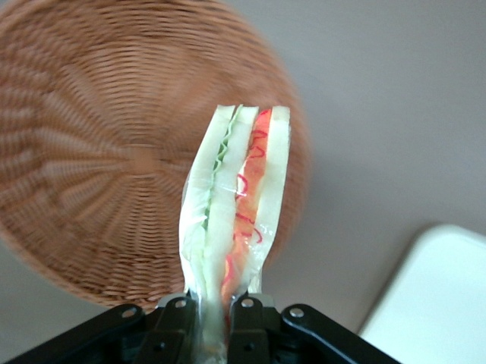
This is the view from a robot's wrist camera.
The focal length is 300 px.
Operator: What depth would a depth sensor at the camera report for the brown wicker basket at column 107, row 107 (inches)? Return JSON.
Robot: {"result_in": 10.9}
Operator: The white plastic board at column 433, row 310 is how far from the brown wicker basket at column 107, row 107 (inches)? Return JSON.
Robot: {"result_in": 16.5}
